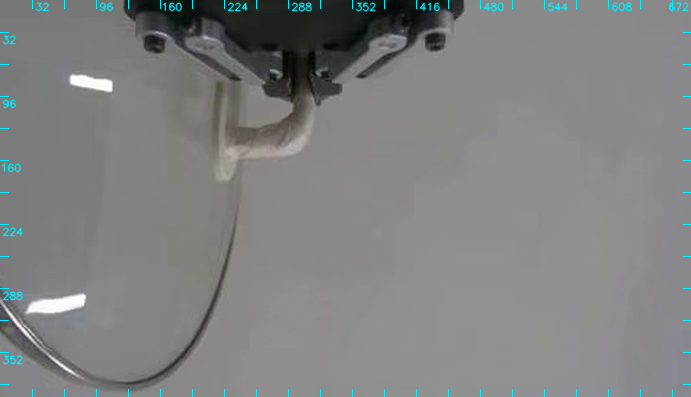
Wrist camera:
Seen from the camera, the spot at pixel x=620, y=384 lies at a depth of 67.6 cm.
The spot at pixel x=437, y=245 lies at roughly 58.2 cm from the camera.
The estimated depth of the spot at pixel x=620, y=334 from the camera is 66.5 cm.
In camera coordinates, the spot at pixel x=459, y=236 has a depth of 58.9 cm.
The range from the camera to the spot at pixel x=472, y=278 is 61.2 cm.
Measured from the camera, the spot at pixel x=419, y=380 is 61.8 cm away.
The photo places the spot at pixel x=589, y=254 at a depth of 63.5 cm.
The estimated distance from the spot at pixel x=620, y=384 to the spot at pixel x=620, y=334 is 8.1 cm.
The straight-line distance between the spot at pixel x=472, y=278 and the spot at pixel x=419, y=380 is 16.4 cm.
